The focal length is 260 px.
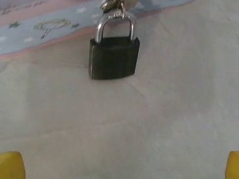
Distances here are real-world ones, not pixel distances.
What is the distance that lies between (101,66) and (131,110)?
4.1 cm

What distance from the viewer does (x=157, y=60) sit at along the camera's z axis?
0.197m

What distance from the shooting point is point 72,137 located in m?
0.178

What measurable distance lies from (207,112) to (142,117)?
2.03 inches

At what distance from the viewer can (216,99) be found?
20.2cm

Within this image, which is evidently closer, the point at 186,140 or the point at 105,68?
the point at 105,68

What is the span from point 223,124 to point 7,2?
0.557 ft

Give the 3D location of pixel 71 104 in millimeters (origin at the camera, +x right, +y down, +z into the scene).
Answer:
(-33, 10, 181)

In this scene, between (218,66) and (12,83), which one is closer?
(12,83)

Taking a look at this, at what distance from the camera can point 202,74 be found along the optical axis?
203mm

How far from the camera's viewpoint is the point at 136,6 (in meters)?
0.169

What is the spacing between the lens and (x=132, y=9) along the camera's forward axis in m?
0.174

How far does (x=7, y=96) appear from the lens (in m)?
0.173

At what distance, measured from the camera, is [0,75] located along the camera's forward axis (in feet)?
0.571

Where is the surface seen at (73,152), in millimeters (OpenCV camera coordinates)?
(-30, 42, 177)

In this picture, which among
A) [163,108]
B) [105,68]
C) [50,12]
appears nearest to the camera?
[50,12]
